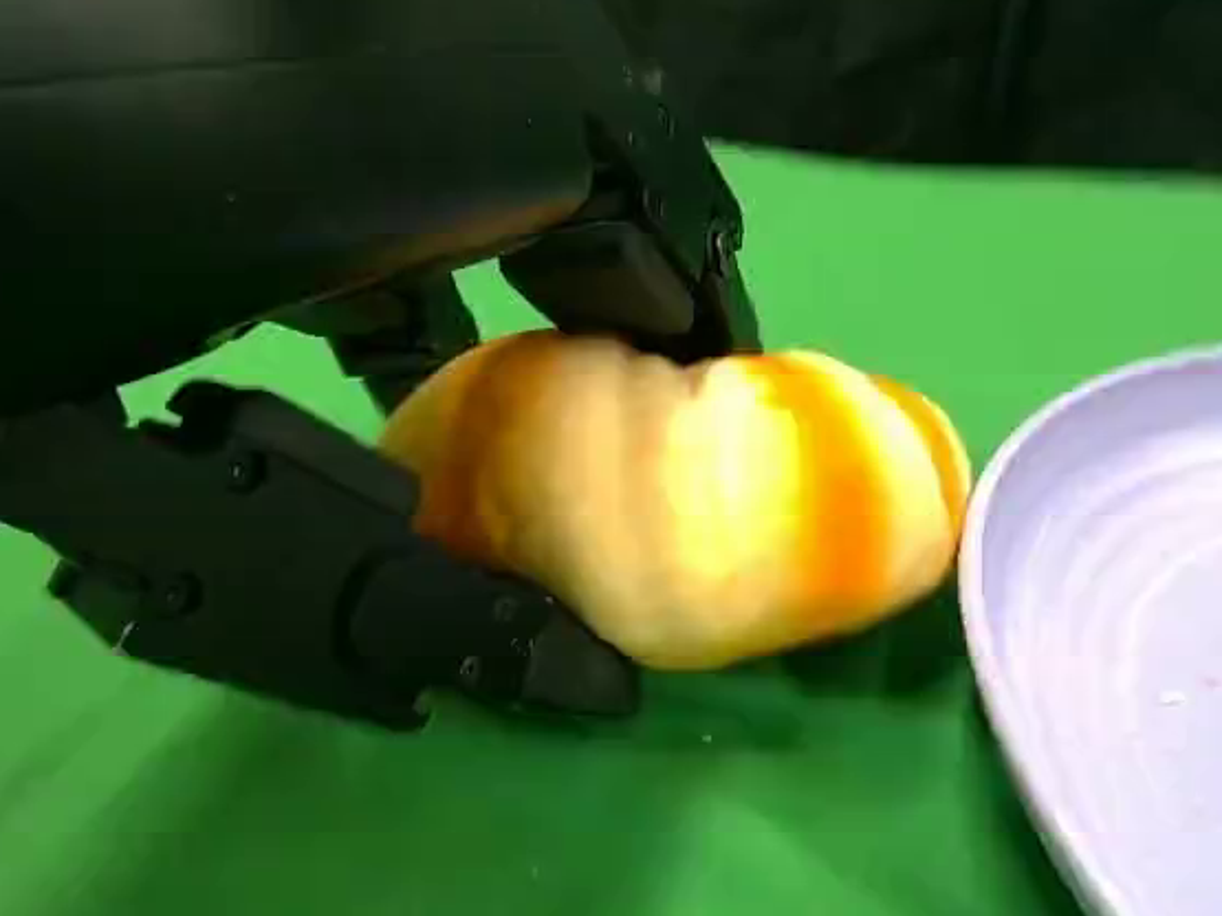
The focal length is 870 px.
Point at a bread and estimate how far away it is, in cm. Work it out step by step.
Position in the image: (696, 494)
Endpoints: (660, 669), (683, 366)
Size in the image = sqrt((683 - 660)**2 + (669 - 366)**2) = 304 px
True size ~ 4.4 cm
Depth = focal length * true size / size in the image = 870 * 4.4 / 304 = 12.6 cm
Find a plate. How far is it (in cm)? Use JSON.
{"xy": [1159, 668], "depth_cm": 13.6}
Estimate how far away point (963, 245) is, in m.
0.307
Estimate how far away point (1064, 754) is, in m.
0.123
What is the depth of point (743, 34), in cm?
73.3
